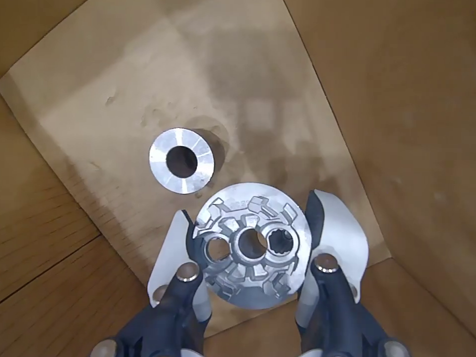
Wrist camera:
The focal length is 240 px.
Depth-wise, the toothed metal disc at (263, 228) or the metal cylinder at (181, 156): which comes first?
the toothed metal disc
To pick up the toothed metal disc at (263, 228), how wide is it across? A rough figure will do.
5 centimetres
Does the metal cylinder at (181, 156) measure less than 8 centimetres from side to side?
yes
